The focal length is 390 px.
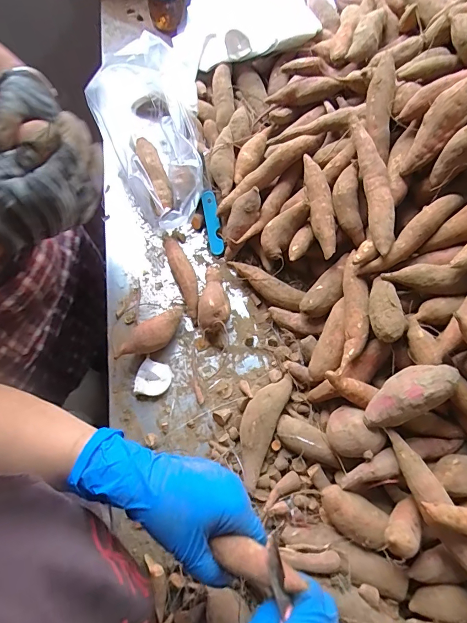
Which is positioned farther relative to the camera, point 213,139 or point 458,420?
point 213,139

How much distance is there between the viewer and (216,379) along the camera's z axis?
49.8 cm

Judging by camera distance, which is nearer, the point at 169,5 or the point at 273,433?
the point at 273,433

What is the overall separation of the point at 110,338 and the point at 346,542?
361 mm

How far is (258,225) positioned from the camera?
0.527m

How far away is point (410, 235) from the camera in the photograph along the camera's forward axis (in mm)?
434

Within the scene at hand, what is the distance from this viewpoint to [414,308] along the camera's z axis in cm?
44.2

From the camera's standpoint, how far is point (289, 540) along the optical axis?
1.363 ft

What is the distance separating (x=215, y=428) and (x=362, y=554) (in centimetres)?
20.2

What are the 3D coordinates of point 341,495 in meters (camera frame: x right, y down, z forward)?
(0.111, 0.189, 0.398)

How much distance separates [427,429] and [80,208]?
43.1 cm

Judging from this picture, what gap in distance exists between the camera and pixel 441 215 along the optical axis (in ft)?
1.407

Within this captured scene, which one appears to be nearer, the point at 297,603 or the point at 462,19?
the point at 297,603

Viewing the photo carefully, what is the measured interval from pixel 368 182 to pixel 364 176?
0.010m

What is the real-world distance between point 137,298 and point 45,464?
28.5 centimetres

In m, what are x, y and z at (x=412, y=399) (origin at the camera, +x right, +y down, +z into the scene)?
(0.172, 0.084, 0.373)

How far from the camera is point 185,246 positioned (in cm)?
57.2

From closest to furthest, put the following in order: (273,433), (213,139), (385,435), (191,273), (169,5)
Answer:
(385,435) < (273,433) < (191,273) < (213,139) < (169,5)

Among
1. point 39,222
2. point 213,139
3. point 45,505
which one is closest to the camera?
point 45,505

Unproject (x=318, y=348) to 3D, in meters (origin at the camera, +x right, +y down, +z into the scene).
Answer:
(0.101, 0.044, 0.465)

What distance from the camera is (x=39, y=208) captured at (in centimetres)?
33.8

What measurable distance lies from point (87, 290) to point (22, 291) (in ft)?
0.954

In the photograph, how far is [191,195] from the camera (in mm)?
543
